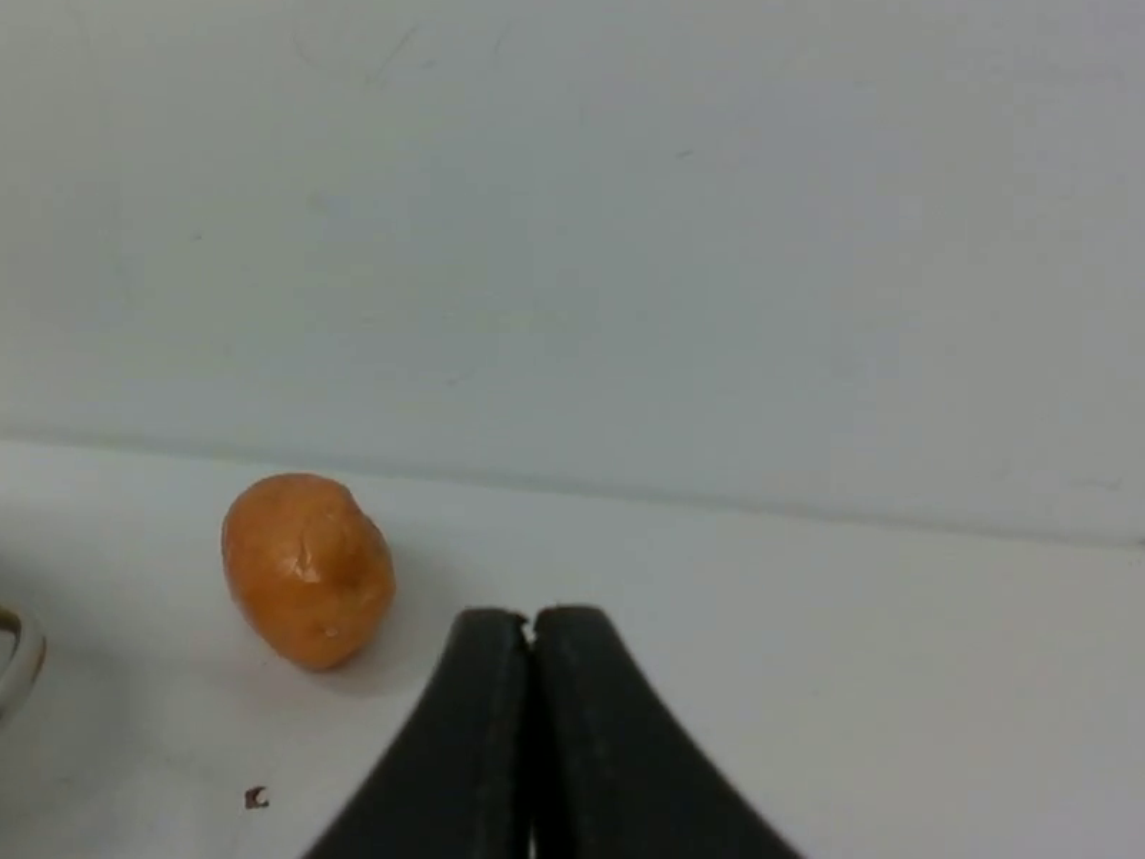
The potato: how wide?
For the potato, the width is 5.8 centimeters.
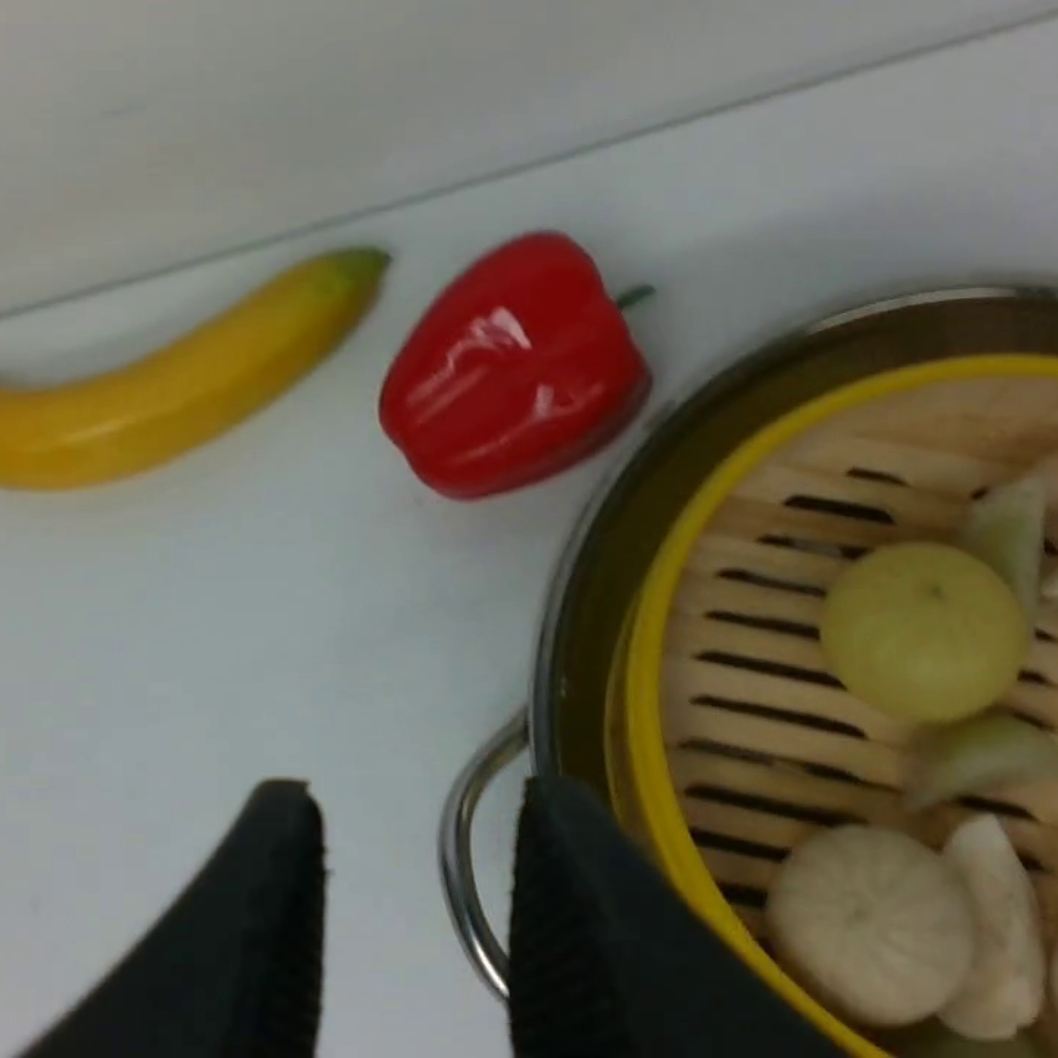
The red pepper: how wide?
For the red pepper, the width is 8.4 centimeters.
